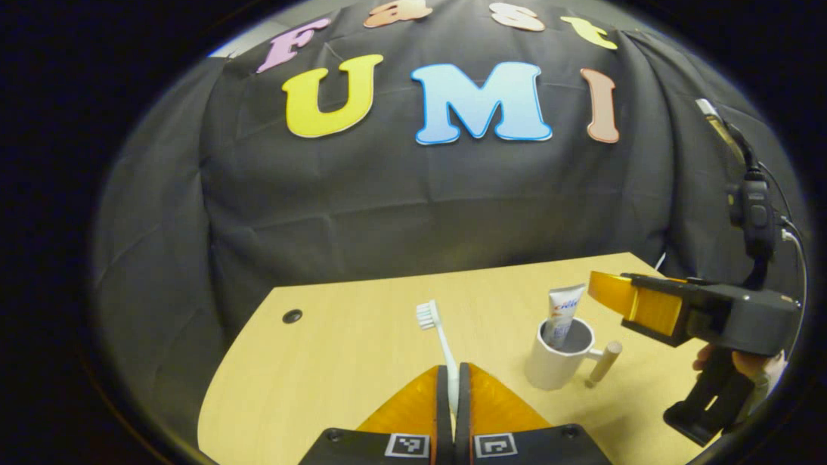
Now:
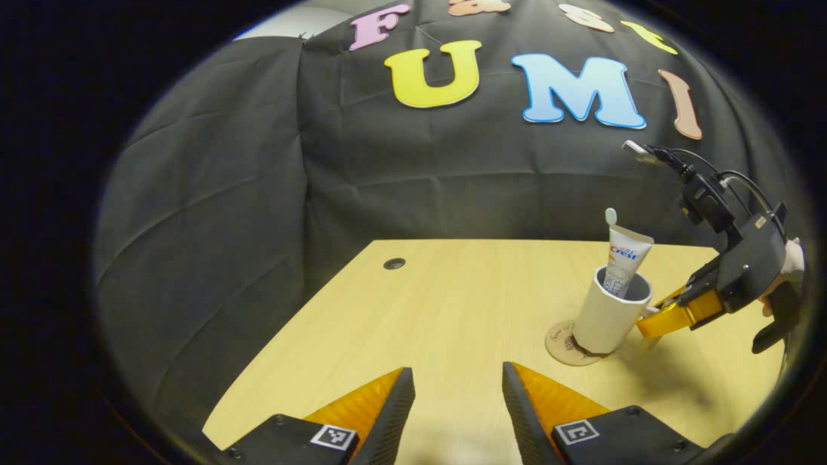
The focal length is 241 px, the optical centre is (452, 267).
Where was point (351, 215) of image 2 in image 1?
[253, 260]
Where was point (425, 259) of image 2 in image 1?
[322, 308]
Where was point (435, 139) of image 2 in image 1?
[323, 172]
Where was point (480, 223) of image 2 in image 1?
[376, 258]
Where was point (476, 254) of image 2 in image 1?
[370, 298]
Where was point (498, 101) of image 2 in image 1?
[391, 123]
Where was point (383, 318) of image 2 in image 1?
[288, 383]
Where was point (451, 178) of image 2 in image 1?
[341, 213]
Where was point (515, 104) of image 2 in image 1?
[409, 125]
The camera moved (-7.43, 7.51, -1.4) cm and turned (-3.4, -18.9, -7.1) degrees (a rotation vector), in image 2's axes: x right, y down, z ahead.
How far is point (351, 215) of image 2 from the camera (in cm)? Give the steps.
Same point in image 1: (253, 260)
Lens distortion: too large to triangulate
Depth ≈ 89.7 cm
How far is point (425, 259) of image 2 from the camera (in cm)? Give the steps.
Same point in image 1: (322, 308)
Lens distortion: too large to triangulate
Depth ≈ 60.8 cm
